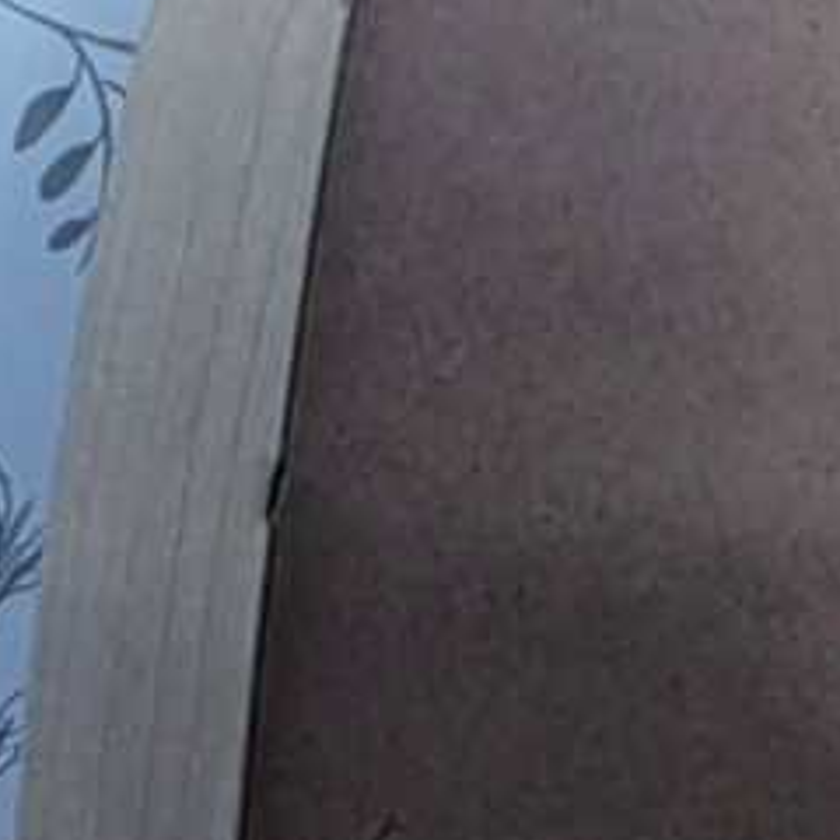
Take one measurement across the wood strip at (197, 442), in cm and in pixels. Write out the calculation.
Actual span ≈ 1.9 cm
Edge pixels: (67, 426), (279, 453)
Span in the image = √((279 - 67)² + (453 - 426)²) = 214 px
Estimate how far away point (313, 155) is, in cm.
10.9
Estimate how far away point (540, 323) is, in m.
0.112
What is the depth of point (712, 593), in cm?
10.9
